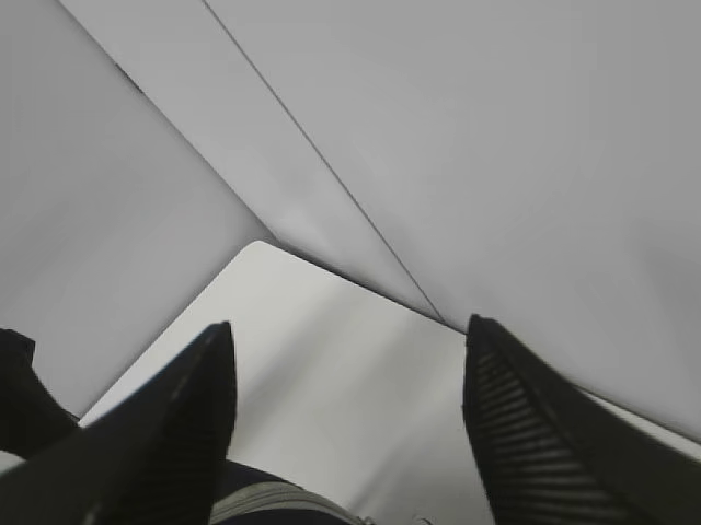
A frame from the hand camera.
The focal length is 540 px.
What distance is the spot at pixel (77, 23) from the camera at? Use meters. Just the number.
0.591

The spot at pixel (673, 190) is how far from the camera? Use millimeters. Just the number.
166

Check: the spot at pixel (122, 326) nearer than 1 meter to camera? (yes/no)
Yes.

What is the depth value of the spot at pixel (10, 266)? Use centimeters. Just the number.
61.4

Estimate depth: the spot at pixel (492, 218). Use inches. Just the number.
10.2

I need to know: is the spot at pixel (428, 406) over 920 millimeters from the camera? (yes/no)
No.

